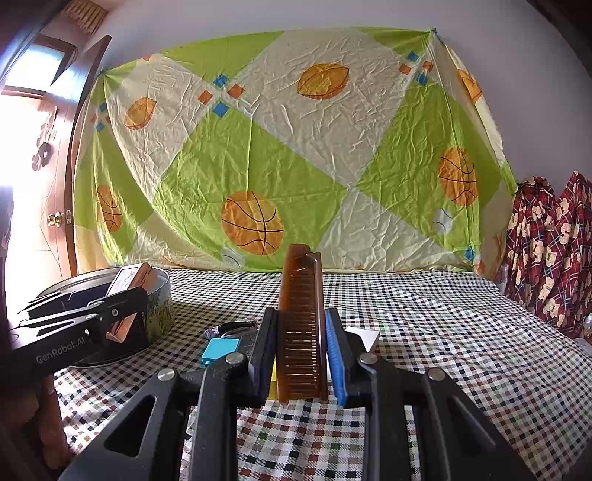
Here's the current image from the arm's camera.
Operator: is the camera less than 200 mm away from the brown comb seen at (301, 323)
Answer yes or no.
Robot: Yes.
Operator: Where along the depth axis is the surface at (111, 213), counting from the camera?
Robot: That's 559 mm.
Operator: Next, the distance between the brown comb seen at (301, 323) and the surface at (344, 154).
Robot: Looks like 474 mm.
Operator: What is the distance between the camera and the surface at (344, 154)?
Robot: The depth is 501 mm.
